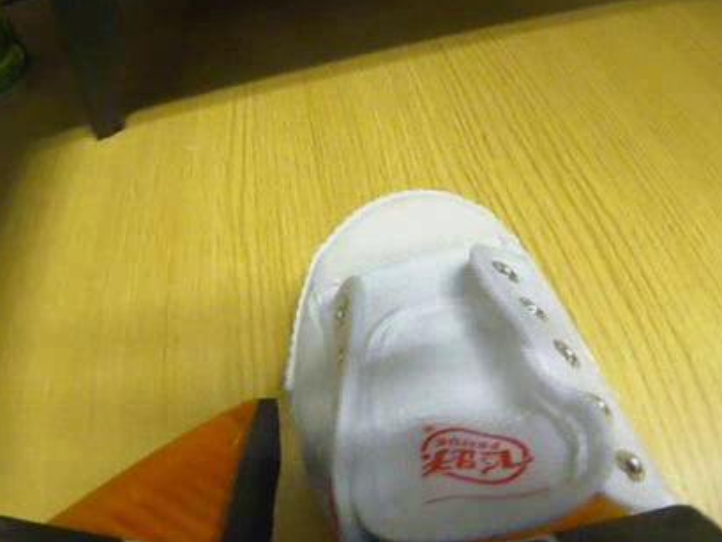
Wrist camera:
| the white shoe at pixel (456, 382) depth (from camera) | 137 millimetres |
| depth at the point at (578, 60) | 262 millimetres |
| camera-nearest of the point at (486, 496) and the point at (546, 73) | the point at (486, 496) |
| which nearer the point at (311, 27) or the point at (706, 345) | the point at (706, 345) |
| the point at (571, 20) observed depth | 282 millimetres |
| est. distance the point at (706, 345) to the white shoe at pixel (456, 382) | 101 millimetres |
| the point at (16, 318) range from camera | 223 millimetres |
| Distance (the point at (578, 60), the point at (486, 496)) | 251 millimetres |
